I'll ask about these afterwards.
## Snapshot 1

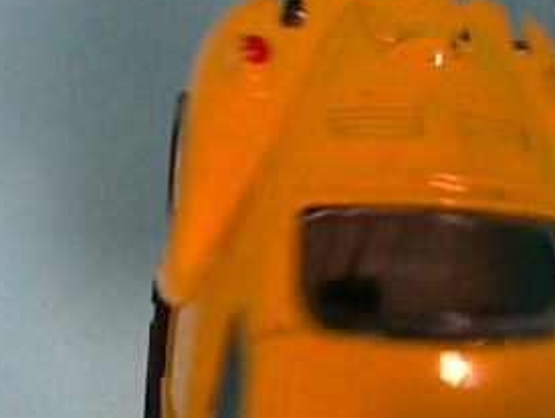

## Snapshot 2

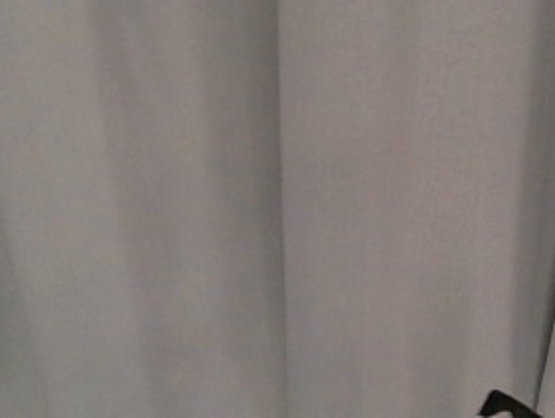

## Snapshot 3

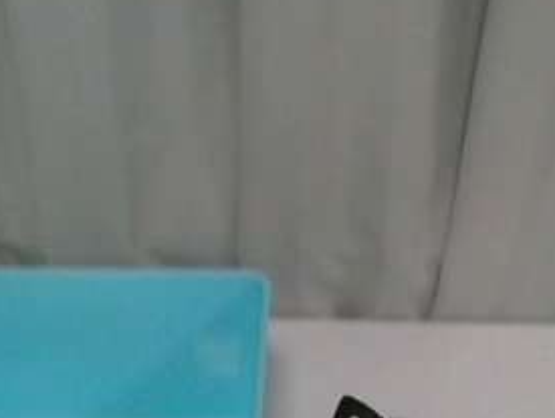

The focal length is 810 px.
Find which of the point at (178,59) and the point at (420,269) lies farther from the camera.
The point at (420,269)
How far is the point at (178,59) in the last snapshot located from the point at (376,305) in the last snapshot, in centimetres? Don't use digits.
Twenty-two centimetres
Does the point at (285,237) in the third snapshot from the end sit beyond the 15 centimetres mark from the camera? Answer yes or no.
No
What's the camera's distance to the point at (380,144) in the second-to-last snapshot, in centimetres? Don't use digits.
Thirty-four centimetres
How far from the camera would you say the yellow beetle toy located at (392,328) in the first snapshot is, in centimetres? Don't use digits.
Seven centimetres
